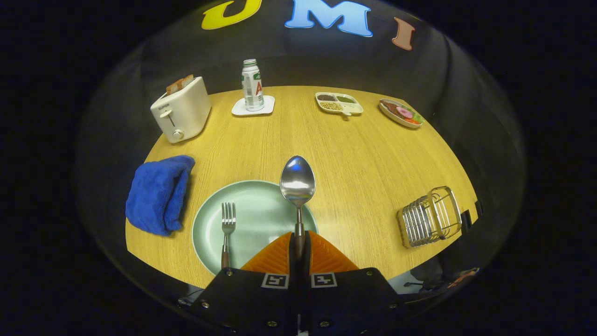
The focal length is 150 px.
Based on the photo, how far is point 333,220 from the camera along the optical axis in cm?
24.8

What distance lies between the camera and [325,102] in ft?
1.542

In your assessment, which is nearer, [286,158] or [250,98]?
[286,158]

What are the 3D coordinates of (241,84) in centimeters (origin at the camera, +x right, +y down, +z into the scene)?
(-26.9, -42.7, 51.3)

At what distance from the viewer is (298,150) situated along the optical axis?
0.341 meters

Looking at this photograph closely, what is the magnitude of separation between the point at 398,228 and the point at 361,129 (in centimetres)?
33.1

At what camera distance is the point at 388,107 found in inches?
18.76

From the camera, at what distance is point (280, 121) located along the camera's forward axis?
401 mm

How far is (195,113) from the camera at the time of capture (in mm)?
293

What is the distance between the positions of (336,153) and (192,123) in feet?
1.269

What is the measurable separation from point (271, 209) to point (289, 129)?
24.7 cm

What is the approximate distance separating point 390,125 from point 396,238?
0.425 m

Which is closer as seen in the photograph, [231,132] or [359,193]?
[359,193]

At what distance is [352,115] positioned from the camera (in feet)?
1.498

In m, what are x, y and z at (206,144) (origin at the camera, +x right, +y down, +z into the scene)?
(-0.251, -0.079, 0.330)

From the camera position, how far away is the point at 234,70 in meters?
0.434

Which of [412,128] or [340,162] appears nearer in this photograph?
[340,162]
